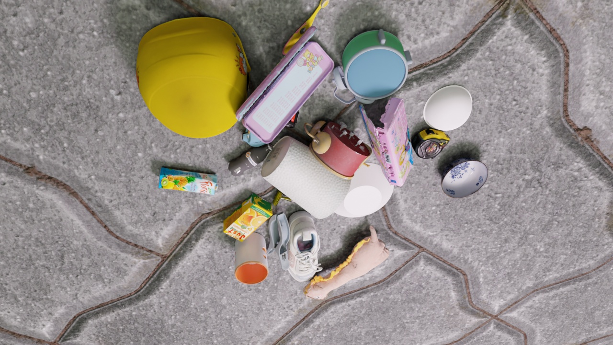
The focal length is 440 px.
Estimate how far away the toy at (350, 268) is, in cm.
118.9
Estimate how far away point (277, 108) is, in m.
0.87
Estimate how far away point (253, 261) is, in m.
1.07
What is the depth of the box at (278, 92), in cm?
81.6
